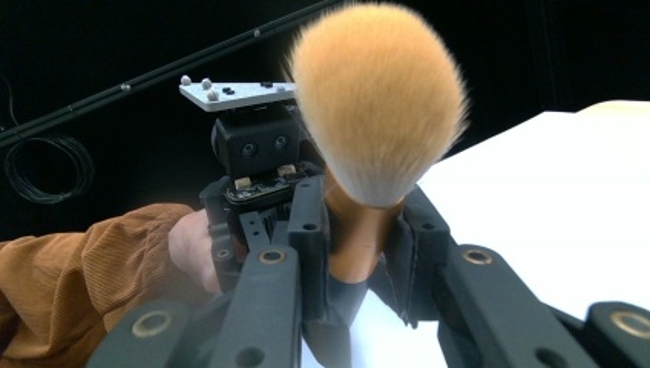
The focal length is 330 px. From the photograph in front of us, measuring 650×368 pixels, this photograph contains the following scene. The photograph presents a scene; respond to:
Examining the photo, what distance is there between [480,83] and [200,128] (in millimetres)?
1055

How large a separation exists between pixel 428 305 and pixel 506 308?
2.6cm

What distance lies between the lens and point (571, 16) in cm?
110.4

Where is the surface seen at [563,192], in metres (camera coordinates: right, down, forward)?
(0.240, 0.009, 0.333)

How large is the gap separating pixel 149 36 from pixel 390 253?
1137mm

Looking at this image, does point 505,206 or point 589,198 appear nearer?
point 589,198

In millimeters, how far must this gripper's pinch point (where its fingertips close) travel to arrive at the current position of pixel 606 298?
219

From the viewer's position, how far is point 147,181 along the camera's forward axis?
1102 millimetres

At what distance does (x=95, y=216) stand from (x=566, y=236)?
126.4cm

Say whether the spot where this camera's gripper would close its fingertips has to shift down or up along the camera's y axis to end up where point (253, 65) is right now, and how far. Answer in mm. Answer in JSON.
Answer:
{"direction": "up", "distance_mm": 387}

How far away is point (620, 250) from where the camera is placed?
0.247 meters

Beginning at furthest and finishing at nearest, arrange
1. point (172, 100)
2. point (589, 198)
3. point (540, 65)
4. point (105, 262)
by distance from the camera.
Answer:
point (540, 65), point (172, 100), point (589, 198), point (105, 262)

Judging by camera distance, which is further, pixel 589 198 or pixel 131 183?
pixel 131 183

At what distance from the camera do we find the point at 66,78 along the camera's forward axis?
38.02 inches

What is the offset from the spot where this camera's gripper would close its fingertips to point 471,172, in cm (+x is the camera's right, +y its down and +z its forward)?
(18.6, -2.1, 32.9)

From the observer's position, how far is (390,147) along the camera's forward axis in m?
0.064

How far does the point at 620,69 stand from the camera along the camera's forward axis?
1.058 metres

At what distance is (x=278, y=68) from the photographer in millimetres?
1094

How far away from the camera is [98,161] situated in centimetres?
104.7

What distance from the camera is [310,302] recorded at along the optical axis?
0.079m

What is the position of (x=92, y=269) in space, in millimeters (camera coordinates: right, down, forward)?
(-192, 71, 274)

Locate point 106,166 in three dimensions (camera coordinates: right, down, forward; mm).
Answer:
(-695, -54, 1056)

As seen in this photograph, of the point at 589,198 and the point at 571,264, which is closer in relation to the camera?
the point at 571,264

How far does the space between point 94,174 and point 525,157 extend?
1174 mm

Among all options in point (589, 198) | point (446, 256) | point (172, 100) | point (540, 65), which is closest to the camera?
point (446, 256)

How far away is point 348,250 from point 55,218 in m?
1.308

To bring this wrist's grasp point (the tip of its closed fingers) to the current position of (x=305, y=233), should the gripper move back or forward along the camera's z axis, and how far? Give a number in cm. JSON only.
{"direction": "back", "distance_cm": 3.7}
